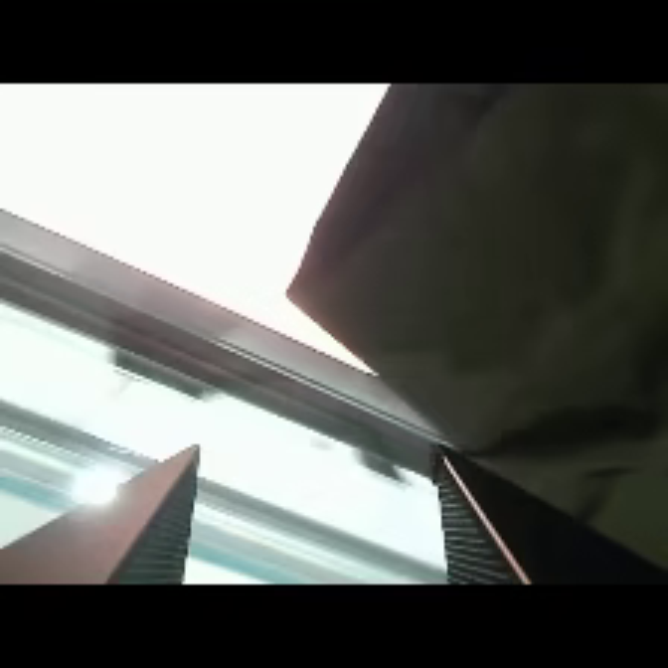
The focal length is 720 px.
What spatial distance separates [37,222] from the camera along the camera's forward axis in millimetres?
215

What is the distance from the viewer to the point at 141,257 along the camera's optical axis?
0.220 metres

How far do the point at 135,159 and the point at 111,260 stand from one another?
0.104ft

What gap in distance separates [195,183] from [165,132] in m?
0.017

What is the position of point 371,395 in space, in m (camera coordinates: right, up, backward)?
(0.020, -0.017, -0.241)

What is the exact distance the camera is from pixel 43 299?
0.220 m

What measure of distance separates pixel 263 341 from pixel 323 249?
0.116ft

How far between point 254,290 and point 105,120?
66 millimetres

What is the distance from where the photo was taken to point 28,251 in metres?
0.215

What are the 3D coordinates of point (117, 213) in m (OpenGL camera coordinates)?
(-0.058, 0.040, -0.215)

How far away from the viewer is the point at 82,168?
21.1cm

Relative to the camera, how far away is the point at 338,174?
0.220 m

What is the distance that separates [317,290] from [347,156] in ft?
0.139

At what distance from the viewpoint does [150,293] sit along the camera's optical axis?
0.730ft

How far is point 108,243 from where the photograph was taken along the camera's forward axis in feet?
0.715

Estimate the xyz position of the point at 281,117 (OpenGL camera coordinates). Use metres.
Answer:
(-0.009, 0.068, -0.214)

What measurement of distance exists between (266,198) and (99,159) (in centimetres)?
5.0

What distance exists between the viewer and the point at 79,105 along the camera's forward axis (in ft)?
0.678
